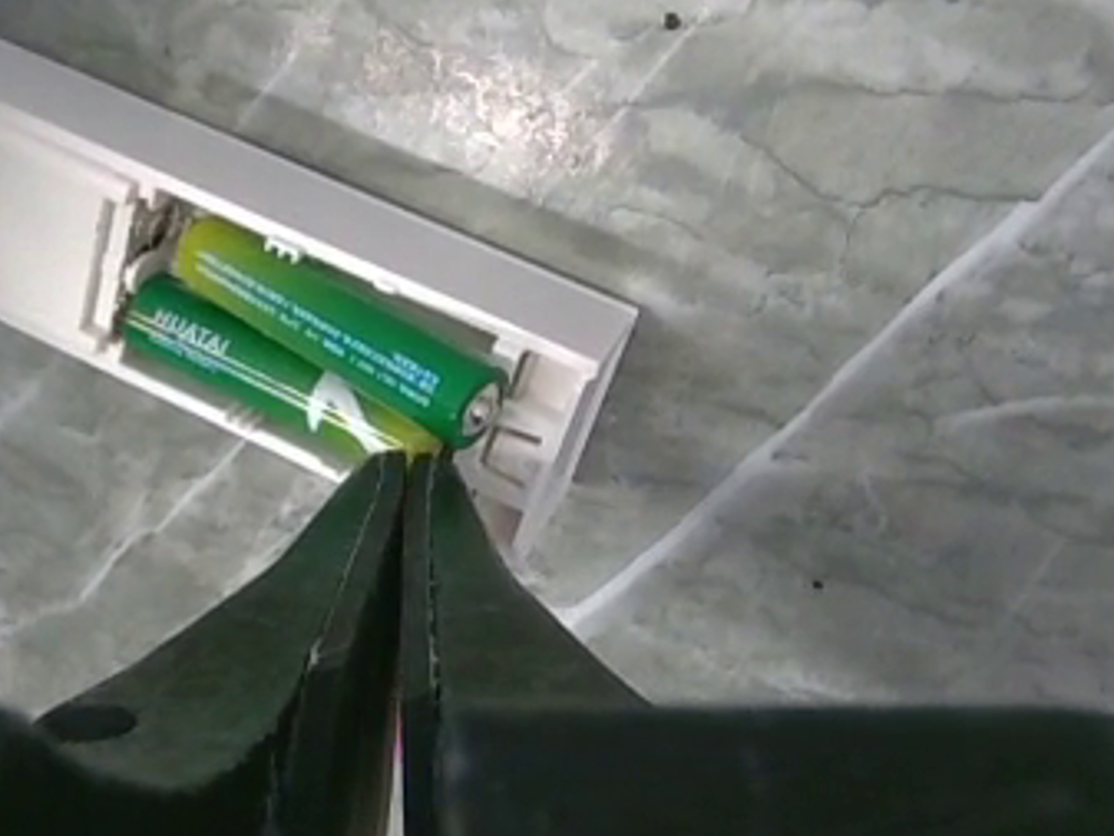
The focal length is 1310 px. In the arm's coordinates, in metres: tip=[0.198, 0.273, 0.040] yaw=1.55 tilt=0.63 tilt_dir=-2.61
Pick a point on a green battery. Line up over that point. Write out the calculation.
Green battery: pixel (292, 299)
Spot straight below the gripper: (492, 394)
Error right in the picture ≈ -0.016 m
Error up in the picture ≈ 0.019 m
Picture right, in the arm's axes = (cos(yaw), sin(yaw)) = (cos(1.55), sin(1.55)) = (0.021, 1.000)
Picture up, in the arm's axes = (-sin(yaw), cos(yaw)) = (-1.000, 0.021)
Move = error right × picture right + error up × picture up = -0.016 × (0.021, 1.000) + 0.019 × (-1.000, 0.021) = (-0.019, -0.016) m
Goal = tip + move = (0.198, 0.273) + (-0.019, -0.016) = (0.179, 0.257) m
Length of the move = √((-0.019)² + (-0.016)²) = 0.025 m
Lined up before the move (within 0.02 m)? 0.025 ≥ 0.02, so no
